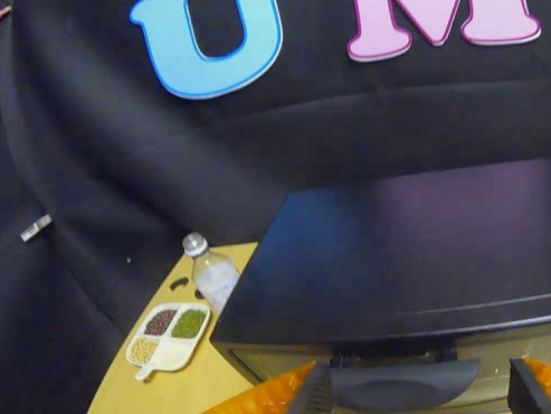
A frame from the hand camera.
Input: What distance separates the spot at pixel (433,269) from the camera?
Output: 8.8 in.
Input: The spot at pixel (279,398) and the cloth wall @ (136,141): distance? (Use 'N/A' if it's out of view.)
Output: 32.2 in.
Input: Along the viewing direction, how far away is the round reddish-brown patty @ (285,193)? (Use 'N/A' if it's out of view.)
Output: N/A
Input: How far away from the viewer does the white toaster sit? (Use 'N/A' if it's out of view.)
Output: N/A
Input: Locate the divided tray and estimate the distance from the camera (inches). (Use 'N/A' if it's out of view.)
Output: (168,335), 21.7 in
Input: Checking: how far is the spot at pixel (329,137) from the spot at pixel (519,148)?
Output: 14.6 in.
